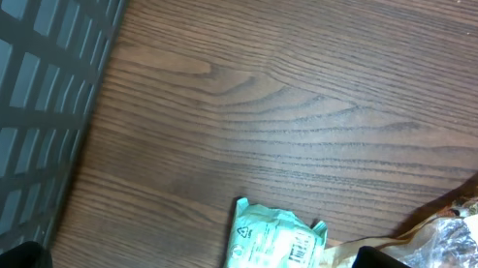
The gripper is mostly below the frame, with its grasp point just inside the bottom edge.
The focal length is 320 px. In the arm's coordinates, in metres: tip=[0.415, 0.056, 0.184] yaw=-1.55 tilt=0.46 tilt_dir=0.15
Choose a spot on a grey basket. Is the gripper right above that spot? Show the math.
Grey basket: at (0, 38)
Where the gripper would land: (209, 187)
Gap right in the picture: about -0.077 m
Gap up in the picture: about 0.077 m
Picture right, in the arm's axes = (cos(yaw), sin(yaw)) = (cos(-1.55), sin(-1.55)) = (0.021, -1.000)
Picture up, in the arm's axes = (-sin(yaw), cos(yaw)) = (1.000, 0.021)
Move = gap right * picture right + gap up * picture up = -0.077 * (0.021, -1.000) + 0.077 * (1.000, 0.021) = (0.075, 0.079) m
Target = tip + move = (0.415, 0.056) + (0.075, 0.079) = (0.490, 0.135) m
Distance to move = sqrt(0.075^2 + 0.079^2) = 0.109 m
Lined up (within 0.02 m)? 0.109 >= 0.02, so no
